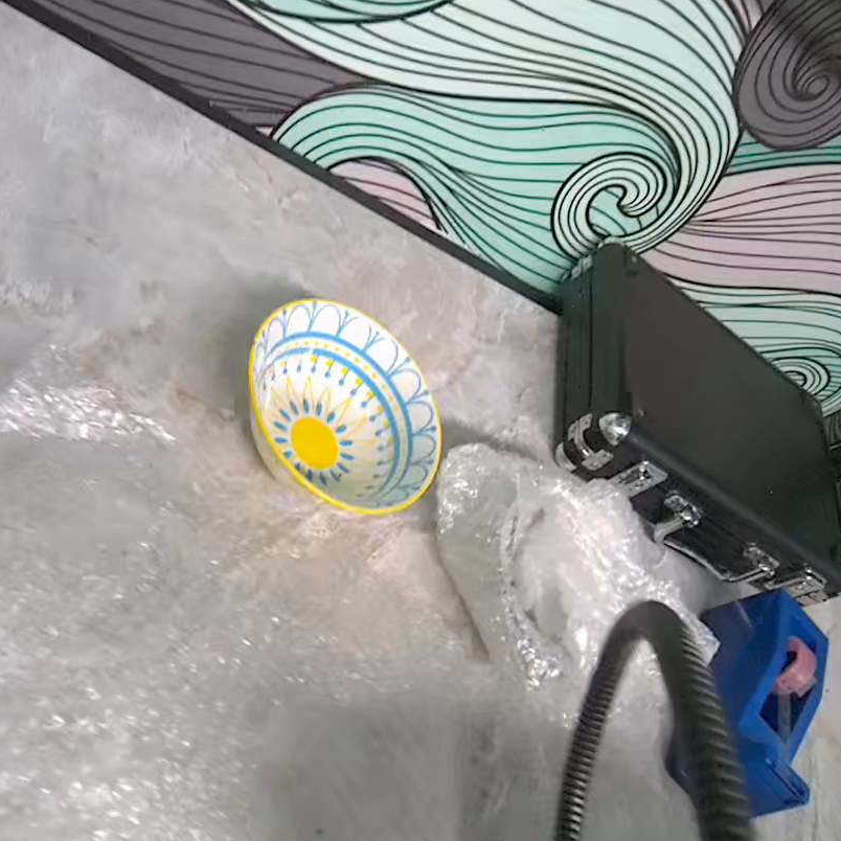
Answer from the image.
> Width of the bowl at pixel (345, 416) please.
10.8 cm.
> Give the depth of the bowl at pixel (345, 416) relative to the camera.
43.8 cm.
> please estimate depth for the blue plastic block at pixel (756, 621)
52.3 cm.
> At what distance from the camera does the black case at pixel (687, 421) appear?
54.3 cm.
